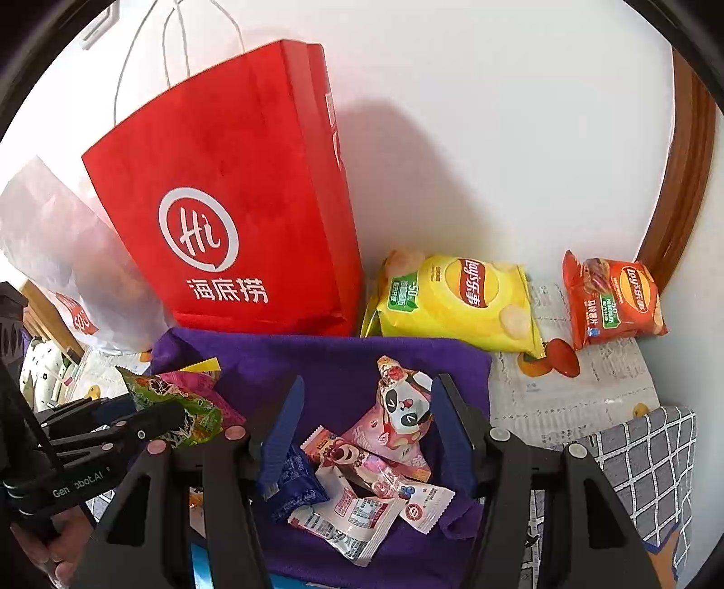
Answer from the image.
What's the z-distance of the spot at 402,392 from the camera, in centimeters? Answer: 18
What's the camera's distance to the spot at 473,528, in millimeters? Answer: 131
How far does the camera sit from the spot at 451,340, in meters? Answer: 0.24
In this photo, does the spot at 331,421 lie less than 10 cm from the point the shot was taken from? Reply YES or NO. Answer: NO.
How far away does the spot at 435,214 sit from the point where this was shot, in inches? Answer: 12
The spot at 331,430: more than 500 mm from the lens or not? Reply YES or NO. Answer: NO.
